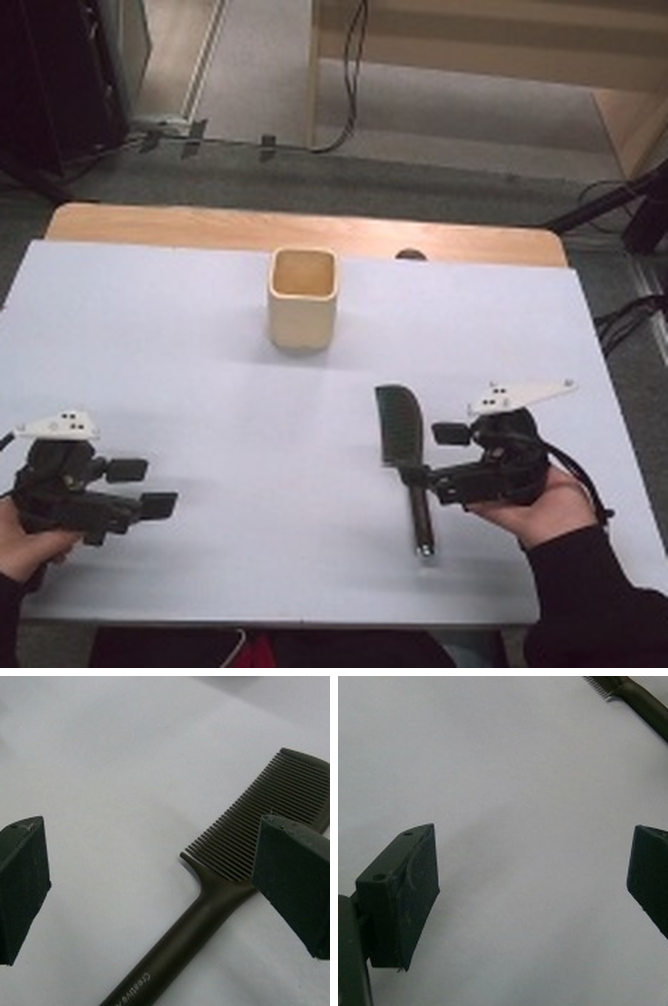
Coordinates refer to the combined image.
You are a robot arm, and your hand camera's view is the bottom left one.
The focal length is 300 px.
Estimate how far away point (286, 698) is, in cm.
22.0
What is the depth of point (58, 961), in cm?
17.6
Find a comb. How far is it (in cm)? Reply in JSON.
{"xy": [224, 882], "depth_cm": 16.3}
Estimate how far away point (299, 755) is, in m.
0.195
